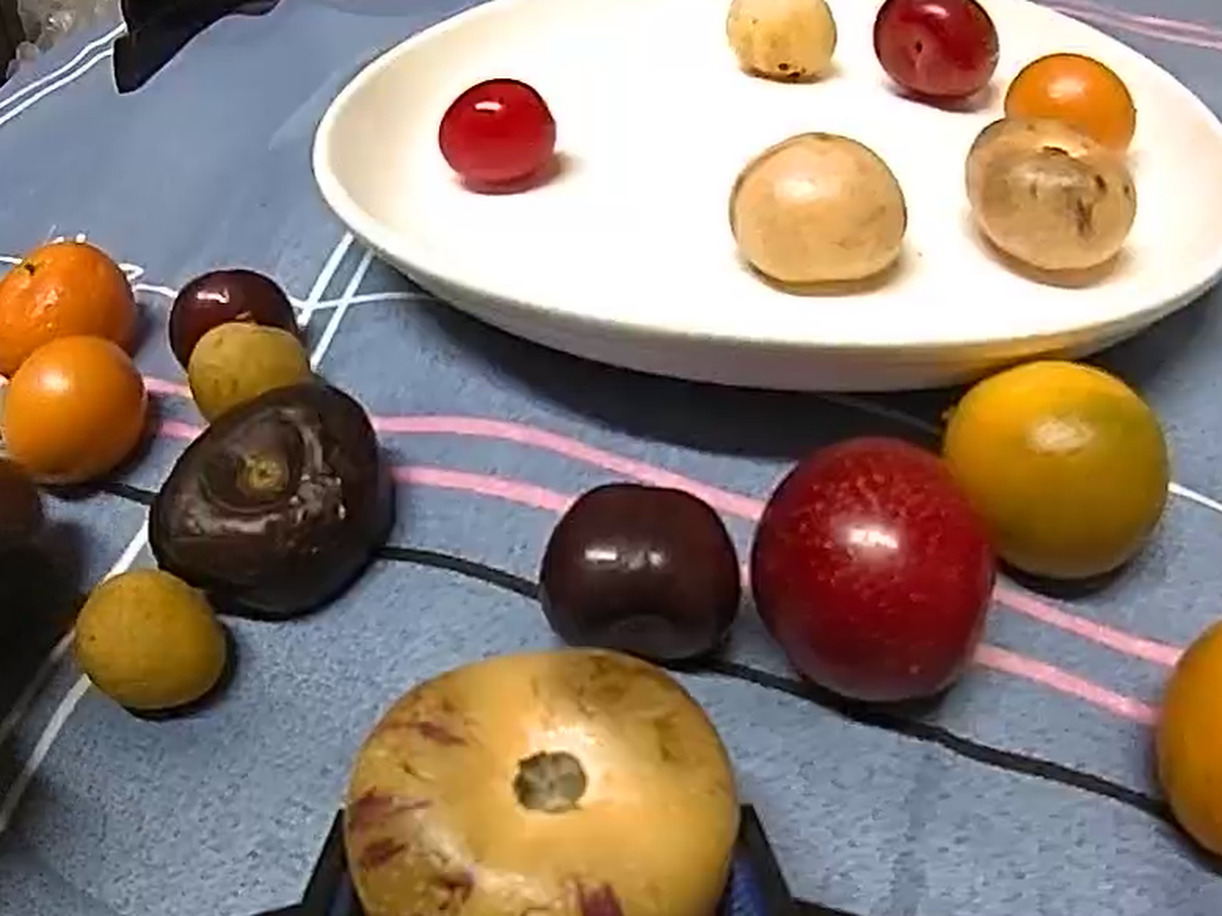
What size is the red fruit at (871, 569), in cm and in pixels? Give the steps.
True size: about 3.9 cm
Opposite edges: (843, 695), (900, 441)
Size in the image = sqrt((900 - 843)^2 + (695 - 441)^2) = 260 px
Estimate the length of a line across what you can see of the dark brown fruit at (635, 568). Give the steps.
True size: about 3.1 cm
Opposite edges: (547, 551), (739, 589)
Size in the image = sqrt((739 - 547)^2 + (589 - 551)^2) = 196 px
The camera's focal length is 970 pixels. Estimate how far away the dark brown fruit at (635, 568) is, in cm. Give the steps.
Distance = focal length * true size / size in the image = 970 * 3.1 / 196 = 15.3 cm
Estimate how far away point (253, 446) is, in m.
0.178
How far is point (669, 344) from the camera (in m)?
0.164
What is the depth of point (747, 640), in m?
0.161
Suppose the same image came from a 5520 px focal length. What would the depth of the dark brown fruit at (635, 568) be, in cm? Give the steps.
Distance = focal length * true size / size in the image = 5520 * 3.1 / 196 = 87.3 cm
